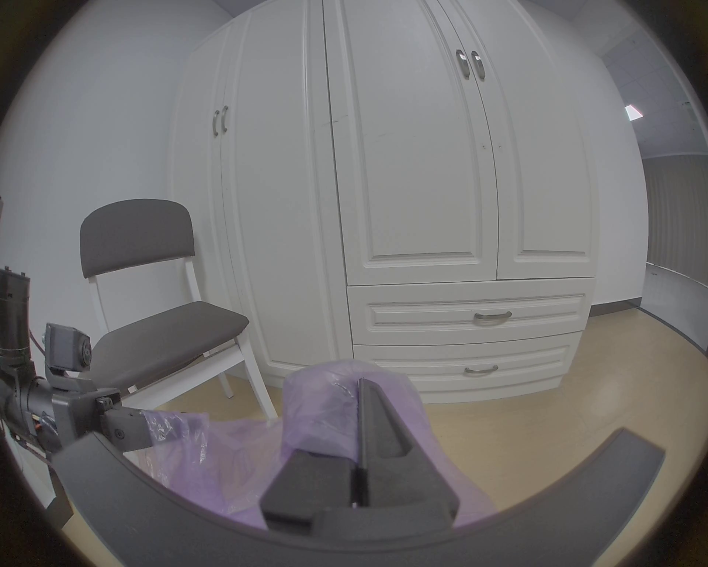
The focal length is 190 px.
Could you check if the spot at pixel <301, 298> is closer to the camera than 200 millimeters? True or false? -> False.
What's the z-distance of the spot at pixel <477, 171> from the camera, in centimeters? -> 36.7 centimeters.
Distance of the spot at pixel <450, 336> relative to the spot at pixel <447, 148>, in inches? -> 19.1 inches.
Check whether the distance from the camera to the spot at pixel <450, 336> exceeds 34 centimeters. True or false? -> True.
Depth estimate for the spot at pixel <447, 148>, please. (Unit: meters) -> 0.368 meters.
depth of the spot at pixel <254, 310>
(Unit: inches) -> 24.1 inches.
